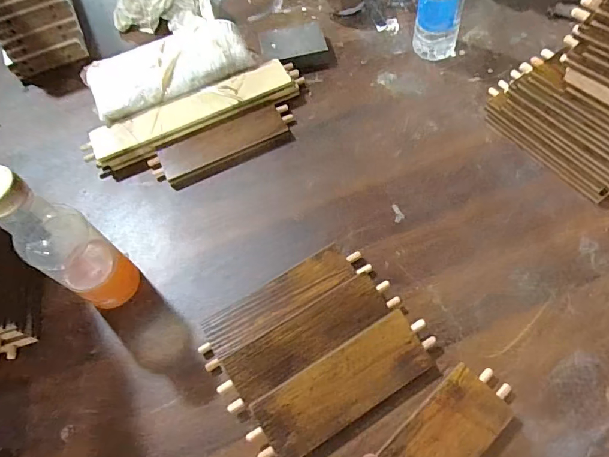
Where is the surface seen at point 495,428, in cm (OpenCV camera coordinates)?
(17.8, 18.7, 39.1)

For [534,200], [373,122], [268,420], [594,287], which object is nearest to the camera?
[268,420]

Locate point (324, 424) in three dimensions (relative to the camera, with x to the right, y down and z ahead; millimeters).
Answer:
(19, 188, 405)

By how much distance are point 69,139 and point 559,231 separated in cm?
67.1

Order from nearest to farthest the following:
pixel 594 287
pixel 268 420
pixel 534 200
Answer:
pixel 268 420, pixel 594 287, pixel 534 200

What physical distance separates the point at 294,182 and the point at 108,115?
0.267 meters

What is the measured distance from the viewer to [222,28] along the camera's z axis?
2.020ft

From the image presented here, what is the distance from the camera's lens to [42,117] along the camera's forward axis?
64.3 cm

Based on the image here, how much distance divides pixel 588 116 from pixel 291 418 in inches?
17.41

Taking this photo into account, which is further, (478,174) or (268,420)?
(478,174)

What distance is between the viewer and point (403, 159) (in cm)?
55.8

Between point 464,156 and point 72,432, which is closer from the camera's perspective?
point 72,432

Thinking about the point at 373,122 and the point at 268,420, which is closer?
the point at 268,420

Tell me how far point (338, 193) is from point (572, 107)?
0.276m

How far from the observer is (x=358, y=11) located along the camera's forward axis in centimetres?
69.4

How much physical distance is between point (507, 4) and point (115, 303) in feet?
2.366

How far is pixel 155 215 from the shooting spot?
55.0 cm

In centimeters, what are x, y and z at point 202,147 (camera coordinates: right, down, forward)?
(-13.7, -10.9, 57.5)

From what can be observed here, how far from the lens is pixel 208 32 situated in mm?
607

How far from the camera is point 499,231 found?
0.498 meters

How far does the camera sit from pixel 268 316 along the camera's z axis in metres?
0.463

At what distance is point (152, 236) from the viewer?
53.8 centimetres

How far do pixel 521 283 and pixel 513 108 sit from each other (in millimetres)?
220
